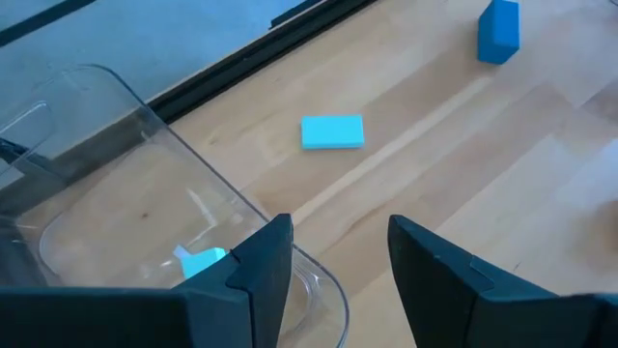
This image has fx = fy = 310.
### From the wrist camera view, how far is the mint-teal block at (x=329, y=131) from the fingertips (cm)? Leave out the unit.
21.4

